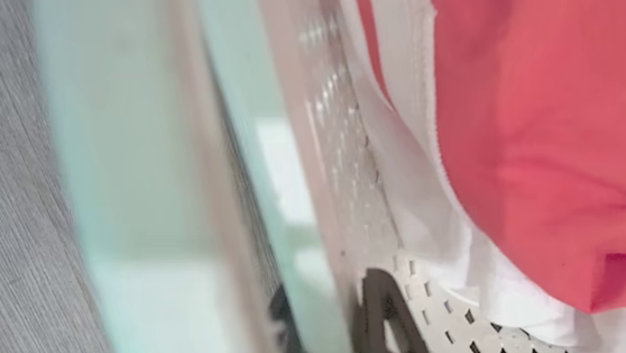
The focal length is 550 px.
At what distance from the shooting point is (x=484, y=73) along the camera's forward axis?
0.112 metres

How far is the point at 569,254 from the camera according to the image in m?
0.131

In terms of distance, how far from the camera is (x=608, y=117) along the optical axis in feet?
0.386

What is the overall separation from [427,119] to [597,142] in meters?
0.039

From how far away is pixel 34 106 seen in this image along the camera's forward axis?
393 millimetres

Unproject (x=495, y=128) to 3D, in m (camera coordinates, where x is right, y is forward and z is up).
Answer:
(0.039, 0.117, 0.010)

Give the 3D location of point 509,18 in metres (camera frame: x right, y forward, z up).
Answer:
(0.039, 0.110, 0.031)

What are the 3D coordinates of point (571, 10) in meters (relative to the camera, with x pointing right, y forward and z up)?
(0.053, 0.112, 0.034)

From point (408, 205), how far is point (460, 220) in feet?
0.049

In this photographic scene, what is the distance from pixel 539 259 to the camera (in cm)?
13.0

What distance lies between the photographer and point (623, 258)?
0.461 ft

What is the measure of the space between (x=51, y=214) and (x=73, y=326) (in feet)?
0.301

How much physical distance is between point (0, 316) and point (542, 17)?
454mm

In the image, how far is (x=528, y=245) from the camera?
5.04 inches

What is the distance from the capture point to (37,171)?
404 mm

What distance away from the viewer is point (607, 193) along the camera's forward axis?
128 millimetres
